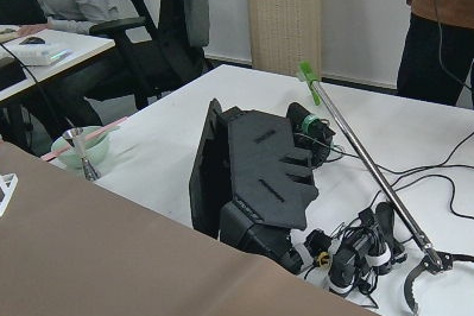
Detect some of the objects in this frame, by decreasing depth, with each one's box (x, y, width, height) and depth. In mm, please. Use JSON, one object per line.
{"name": "green bowl", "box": [51, 126, 58, 43], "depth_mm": 1267}
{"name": "black plastic device", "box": [286, 102, 49, 66], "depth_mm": 1105}
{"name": "black plastic device", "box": [189, 100, 129, 172], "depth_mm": 866}

